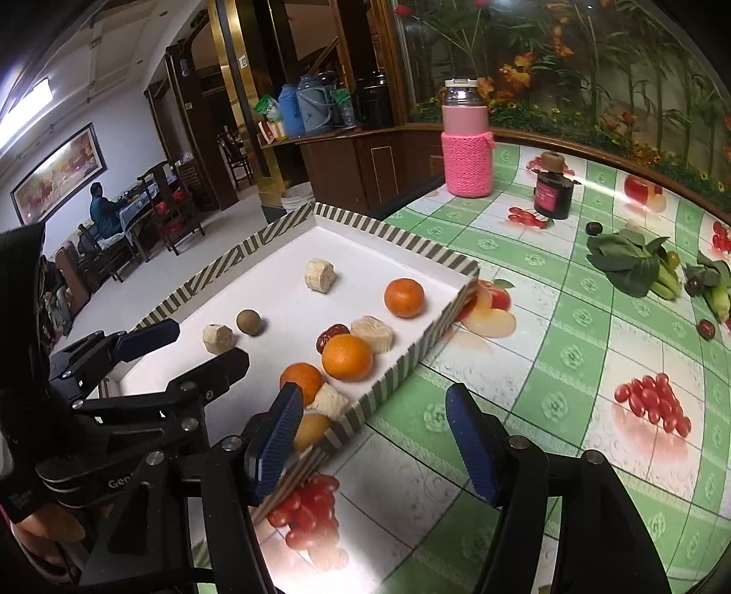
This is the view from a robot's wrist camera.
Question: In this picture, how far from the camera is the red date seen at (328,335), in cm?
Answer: 20.2

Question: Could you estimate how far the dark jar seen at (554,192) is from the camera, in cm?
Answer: 29.7

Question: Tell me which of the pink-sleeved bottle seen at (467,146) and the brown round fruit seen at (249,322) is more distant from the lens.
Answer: pink-sleeved bottle

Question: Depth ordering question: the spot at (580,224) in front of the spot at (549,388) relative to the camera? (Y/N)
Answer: N

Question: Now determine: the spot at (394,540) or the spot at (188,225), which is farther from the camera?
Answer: spot at (188,225)

